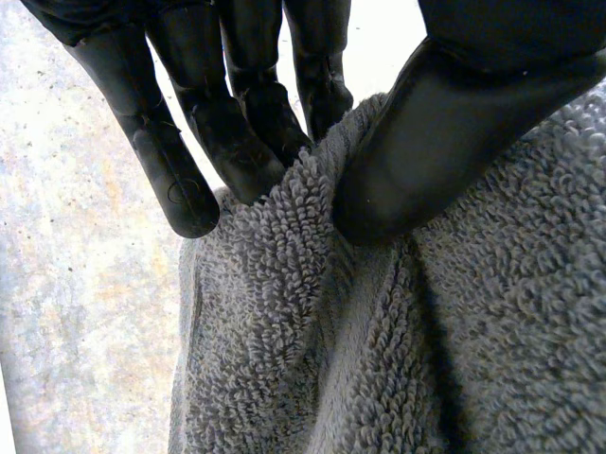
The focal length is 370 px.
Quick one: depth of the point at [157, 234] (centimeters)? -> Looks like 67.2 cm.
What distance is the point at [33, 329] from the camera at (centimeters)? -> Approximately 61.0 cm.
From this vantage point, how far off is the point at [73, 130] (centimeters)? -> The depth is 68.0 cm.
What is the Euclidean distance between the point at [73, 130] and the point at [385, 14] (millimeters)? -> Somewhere around 625 mm.
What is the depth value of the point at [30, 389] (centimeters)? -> Somewhere near 59.2 cm.
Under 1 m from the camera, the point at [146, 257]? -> Yes
